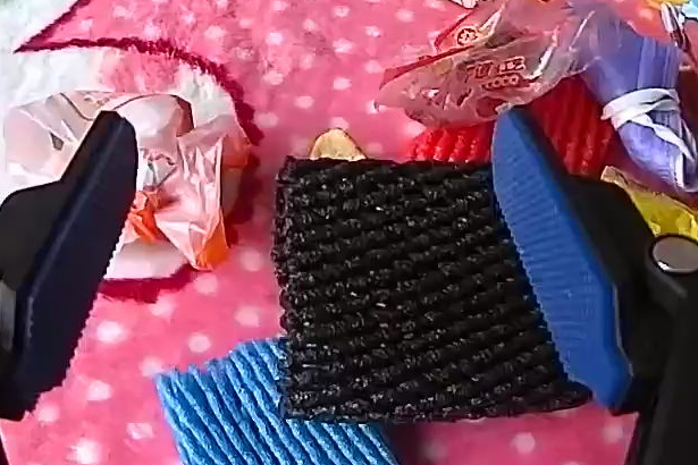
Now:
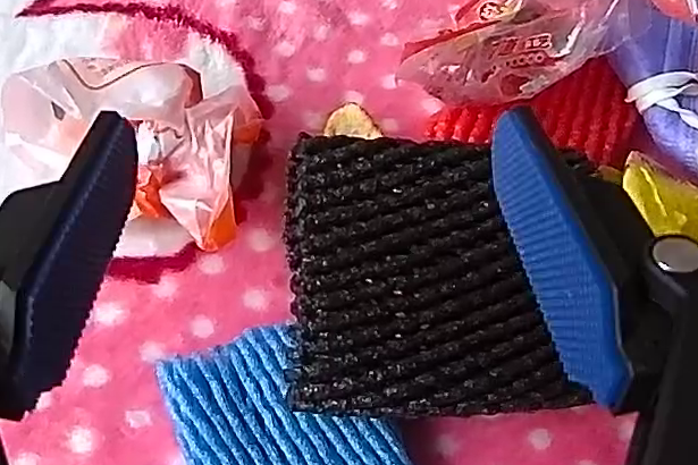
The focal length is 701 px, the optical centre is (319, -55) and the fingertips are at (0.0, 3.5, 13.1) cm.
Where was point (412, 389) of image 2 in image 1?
[398, 395]
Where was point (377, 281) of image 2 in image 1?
[362, 294]
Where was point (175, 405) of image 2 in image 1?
[174, 416]
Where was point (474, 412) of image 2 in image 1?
[460, 416]
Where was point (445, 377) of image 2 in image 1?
[429, 383]
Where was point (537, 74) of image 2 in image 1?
[512, 95]
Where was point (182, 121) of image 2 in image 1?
[174, 149]
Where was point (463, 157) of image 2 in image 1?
[443, 176]
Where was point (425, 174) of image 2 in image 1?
[406, 192]
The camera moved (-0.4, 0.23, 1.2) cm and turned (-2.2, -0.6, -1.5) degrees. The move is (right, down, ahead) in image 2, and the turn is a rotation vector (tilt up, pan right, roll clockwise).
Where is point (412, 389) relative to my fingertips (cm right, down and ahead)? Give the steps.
In image 1: (398, 395)
Lens distortion: too large to triangulate
Estimated depth ~ 14.4 cm
Right of the camera ~ 2.3 cm
Down from the camera ~ 10.7 cm
Offset = (right, down, depth) - fingertips = (2.3, 10.7, 14.4) - (0.0, 3.5, 13.1) = (2.3, 7.2, 1.3) cm
Between the fingers? no
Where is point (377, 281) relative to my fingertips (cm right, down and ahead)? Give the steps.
In image 1: (362, 294)
Lens distortion: too large to triangulate
Estimated depth ~ 16.2 cm
Right of the camera ~ 1.5 cm
Down from the camera ~ 8.5 cm
Offset = (right, down, depth) - fingertips = (1.5, 8.5, 16.2) - (0.0, 3.5, 13.1) = (1.5, 5.0, 3.1) cm
Between the fingers? no
